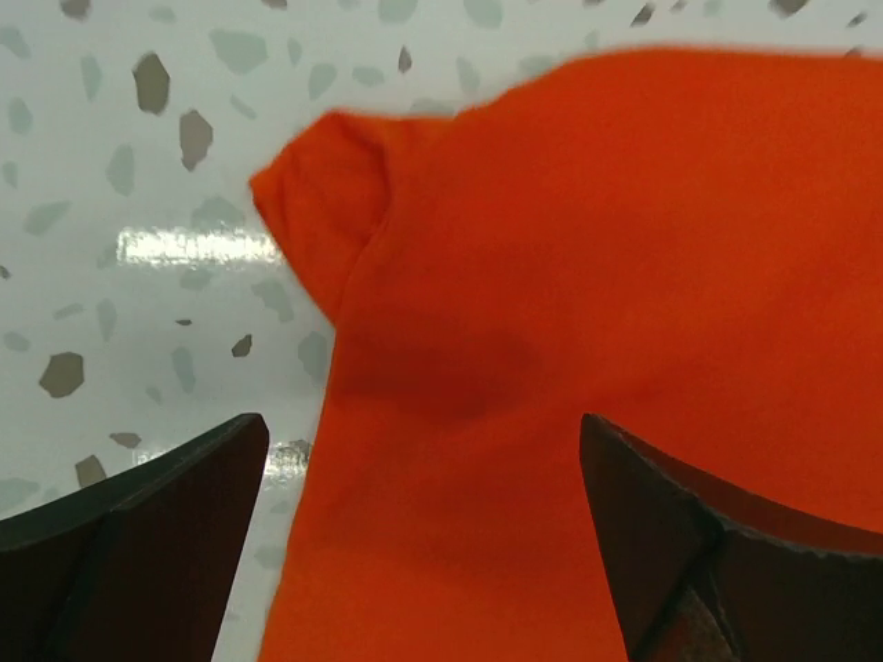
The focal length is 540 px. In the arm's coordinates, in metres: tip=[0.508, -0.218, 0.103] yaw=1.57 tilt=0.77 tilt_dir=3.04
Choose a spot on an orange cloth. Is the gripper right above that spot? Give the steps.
Orange cloth: at (639, 240)
Spot straight below the gripper: (410, 385)
Offset right in the picture ≈ 0.090 m
Offset up in the picture ≈ 0.057 m
Picture right, in the arm's axes = (cos(yaw), sin(yaw)) = (cos(1.57), sin(1.57)) = (0.001, 1.000)
Picture up, in the arm's axes = (-sin(yaw), cos(yaw)) = (-1.000, 0.001)
Move = offset right × picture right + offset up × picture up = 0.090 × (0.001, 1.000) + 0.057 × (-1.000, 0.001) = (-0.057, 0.090) m
Goal = tip + move = (0.508, -0.218) + (-0.057, 0.090) = (0.451, -0.128) m
Distance to move = √((-0.057)² + 0.090²) = 0.107 m
Lined up (within 0.02 m)? 0.107 ≥ 0.02, so no
